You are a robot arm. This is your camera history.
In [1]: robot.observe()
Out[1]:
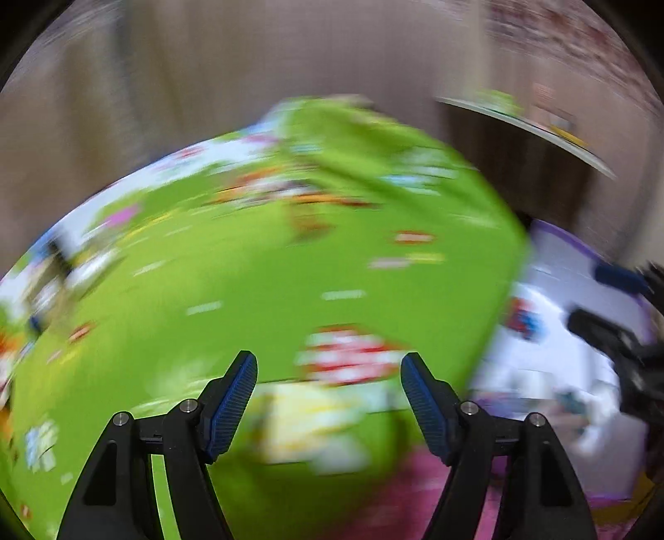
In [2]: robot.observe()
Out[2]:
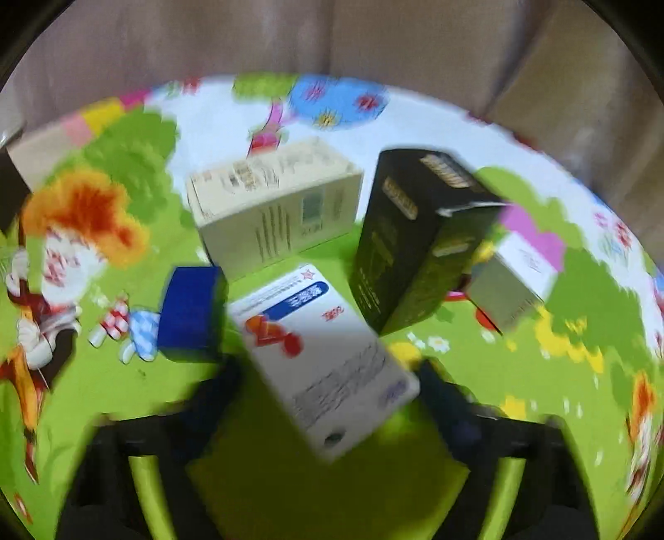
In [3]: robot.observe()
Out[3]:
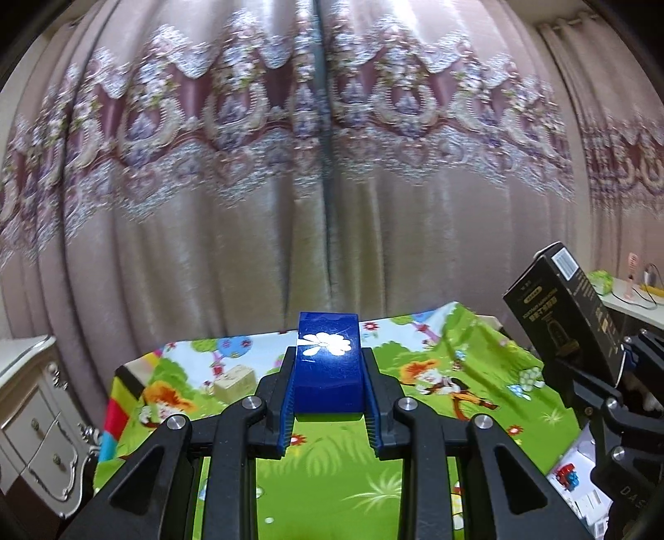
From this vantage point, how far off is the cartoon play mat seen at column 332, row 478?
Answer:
304 mm
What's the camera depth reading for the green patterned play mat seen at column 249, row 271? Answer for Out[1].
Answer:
237 mm
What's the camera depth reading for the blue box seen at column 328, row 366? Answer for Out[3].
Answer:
100 mm
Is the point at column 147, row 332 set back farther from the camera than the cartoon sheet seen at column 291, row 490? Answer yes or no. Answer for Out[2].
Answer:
yes
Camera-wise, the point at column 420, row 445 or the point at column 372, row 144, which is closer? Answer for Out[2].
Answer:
the point at column 420, row 445
